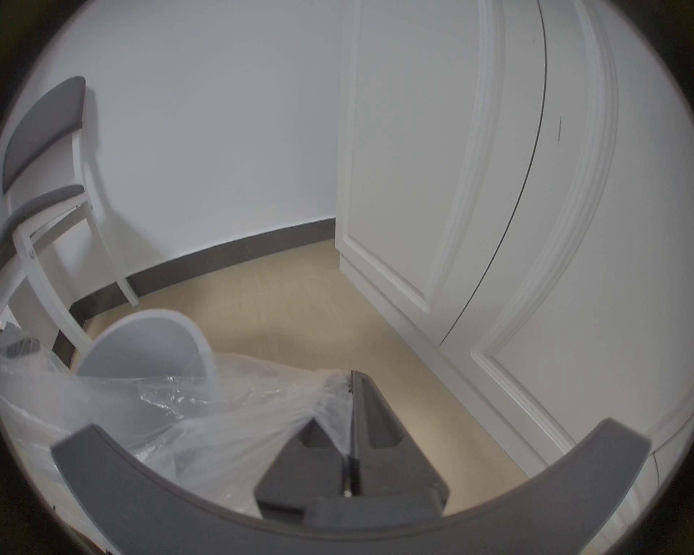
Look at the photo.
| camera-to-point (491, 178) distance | 154 millimeters. |
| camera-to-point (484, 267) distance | 196 millimeters. |
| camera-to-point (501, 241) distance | 168 millimeters. |
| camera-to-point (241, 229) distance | 572 millimeters. |
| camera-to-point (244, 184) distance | 499 millimeters. |
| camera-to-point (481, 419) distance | 256 millimeters. |
